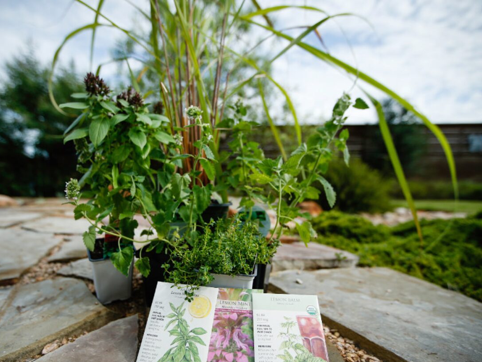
the potted herb plant at (113, 177) or the plastic nursery pot at (109, 276) nearer to camera
The potted herb plant.
what's the real distance the seed packet at (176, 337) to the potted herb plant at (113, 177)
0.221 meters.
Set the gripper width for the plastic nursery pot at (109, 276): how wide is it?
0.069 meters.
